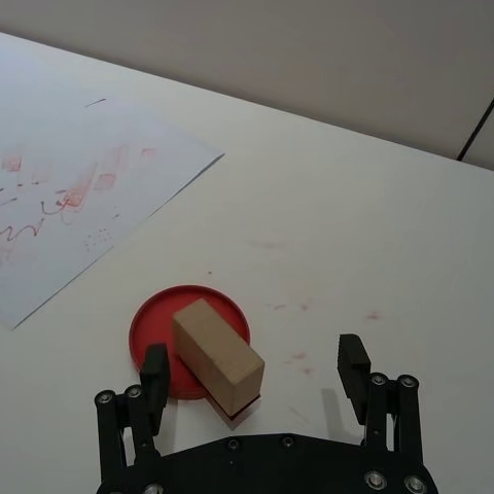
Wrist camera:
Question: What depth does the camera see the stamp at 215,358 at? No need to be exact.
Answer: 18cm.

